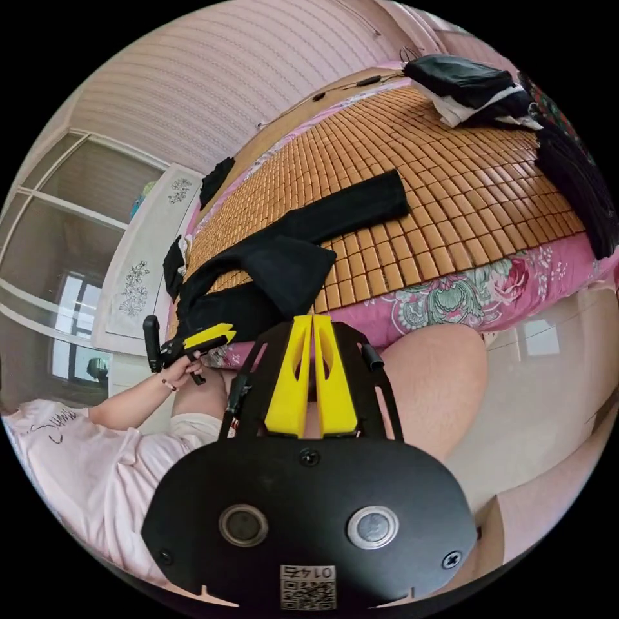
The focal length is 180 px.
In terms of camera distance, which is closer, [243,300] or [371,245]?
[371,245]

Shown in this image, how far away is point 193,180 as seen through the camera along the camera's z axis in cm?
131.7

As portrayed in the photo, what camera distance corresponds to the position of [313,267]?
1.030 ft

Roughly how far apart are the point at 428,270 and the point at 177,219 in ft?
6.06

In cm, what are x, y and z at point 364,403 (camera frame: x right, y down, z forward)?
(2.1, 3.4, 6.4)

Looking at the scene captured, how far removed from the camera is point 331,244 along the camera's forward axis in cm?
31.6

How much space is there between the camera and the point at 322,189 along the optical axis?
1.214ft

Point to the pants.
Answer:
(283, 265)

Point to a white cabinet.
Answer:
[148, 258]

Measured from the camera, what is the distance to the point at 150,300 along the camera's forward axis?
3.320ft

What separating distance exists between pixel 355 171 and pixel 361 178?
4.1 centimetres

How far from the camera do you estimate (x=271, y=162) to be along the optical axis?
0.64 meters

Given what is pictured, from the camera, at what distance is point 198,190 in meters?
1.36

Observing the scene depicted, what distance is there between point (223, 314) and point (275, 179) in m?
0.51

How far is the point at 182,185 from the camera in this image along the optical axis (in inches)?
48.49

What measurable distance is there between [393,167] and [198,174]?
2.15 metres

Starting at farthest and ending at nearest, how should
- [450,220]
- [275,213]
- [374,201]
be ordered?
1. [275,213]
2. [374,201]
3. [450,220]

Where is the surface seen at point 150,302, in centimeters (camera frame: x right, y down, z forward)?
(-117.6, -9.7, 101.3)

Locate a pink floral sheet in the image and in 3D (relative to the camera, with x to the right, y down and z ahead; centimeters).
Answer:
(465, 291), at (19.8, -3.2, 18.1)

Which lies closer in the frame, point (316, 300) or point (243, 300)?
point (316, 300)
